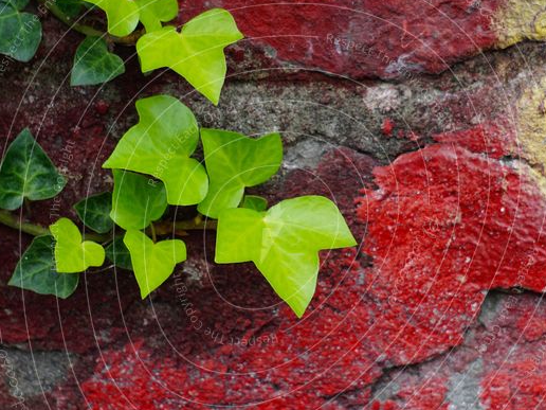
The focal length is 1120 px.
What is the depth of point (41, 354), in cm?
48.2
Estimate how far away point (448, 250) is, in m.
0.468
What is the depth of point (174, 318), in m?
0.475
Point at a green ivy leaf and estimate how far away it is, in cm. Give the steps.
Pixel: (284, 243)
Opposite edges: (216, 244), (356, 243)
Apparent size = sqrt((356 - 216)^2 + (244 - 243)^2) = 140 px
Actual size: about 5.5 cm
Depth = focal length * actual size / apparent size = 1120 * 5.5 / 140 = 44.0 cm
